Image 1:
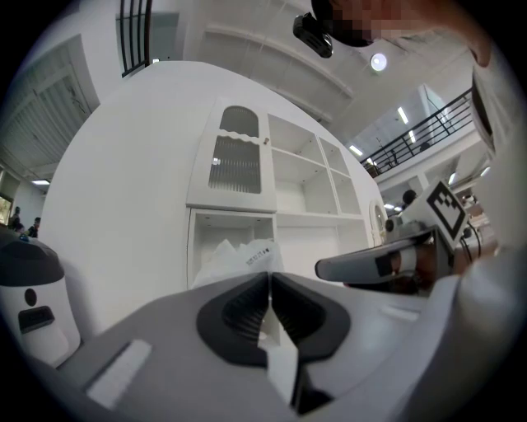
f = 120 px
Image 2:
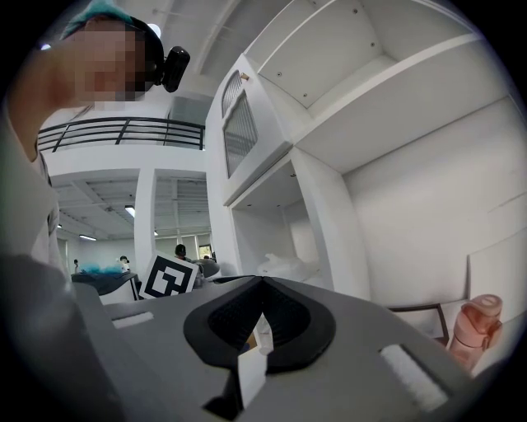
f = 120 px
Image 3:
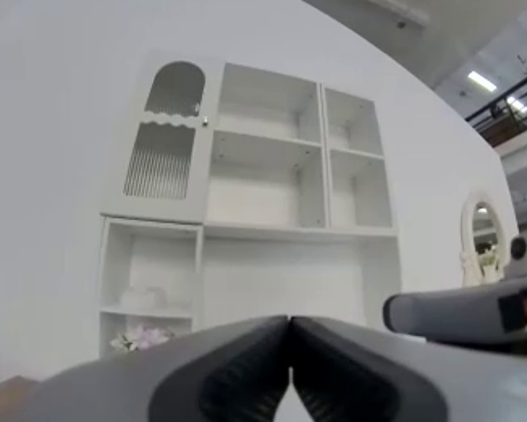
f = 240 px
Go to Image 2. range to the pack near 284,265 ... 0.26 m.
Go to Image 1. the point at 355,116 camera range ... 3.84 m.
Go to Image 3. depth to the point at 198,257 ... 0.67 m.
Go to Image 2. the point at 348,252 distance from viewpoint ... 0.19 m.
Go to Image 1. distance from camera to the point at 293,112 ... 1.33 m.
